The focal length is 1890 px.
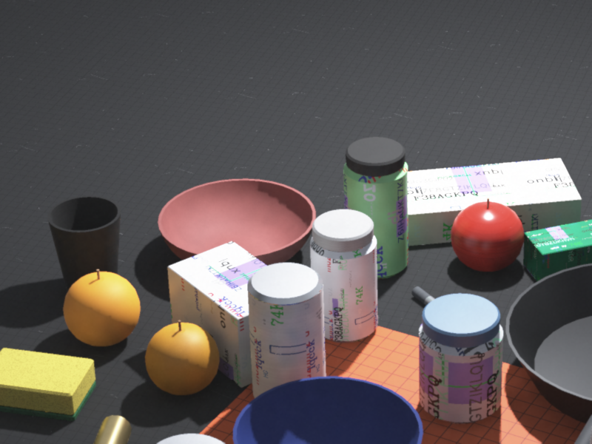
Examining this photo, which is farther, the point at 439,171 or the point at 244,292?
the point at 439,171

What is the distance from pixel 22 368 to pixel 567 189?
598mm

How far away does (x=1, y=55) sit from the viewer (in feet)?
7.743

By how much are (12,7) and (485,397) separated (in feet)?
3.590

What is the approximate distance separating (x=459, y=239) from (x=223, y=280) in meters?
0.260

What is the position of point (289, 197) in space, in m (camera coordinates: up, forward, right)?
(0.025, 1.949, -0.006)

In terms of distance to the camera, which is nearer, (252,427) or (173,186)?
(252,427)

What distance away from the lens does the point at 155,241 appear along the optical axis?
6.410 ft

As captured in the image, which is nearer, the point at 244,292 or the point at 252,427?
the point at 252,427

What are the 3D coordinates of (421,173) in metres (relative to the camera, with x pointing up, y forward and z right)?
(0.051, 1.981, 0.131)

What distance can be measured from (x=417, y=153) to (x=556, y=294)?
36.9 cm

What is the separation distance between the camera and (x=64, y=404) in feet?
5.504

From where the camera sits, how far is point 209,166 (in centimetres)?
209.2

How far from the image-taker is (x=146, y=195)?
203.8cm

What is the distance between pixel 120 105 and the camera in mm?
2229

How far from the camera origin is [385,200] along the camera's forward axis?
182.5 cm

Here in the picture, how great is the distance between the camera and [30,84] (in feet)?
7.499
